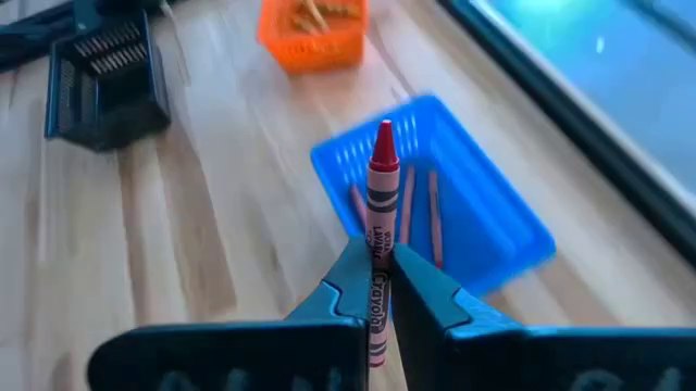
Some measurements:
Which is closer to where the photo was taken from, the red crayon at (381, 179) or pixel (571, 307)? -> Pretty sure it's the red crayon at (381, 179).
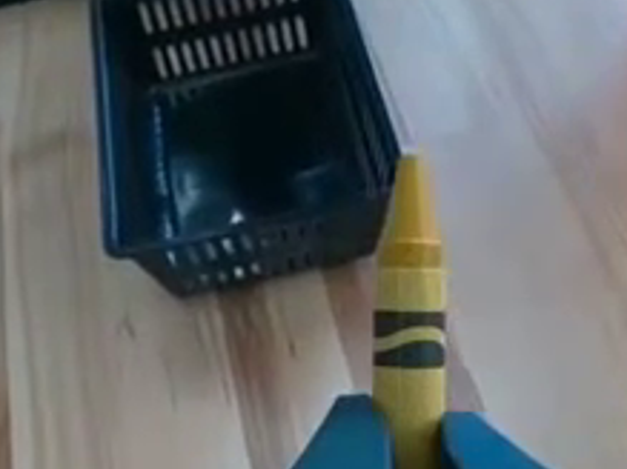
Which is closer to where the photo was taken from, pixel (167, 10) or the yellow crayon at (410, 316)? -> Pretty sure it's the yellow crayon at (410, 316).
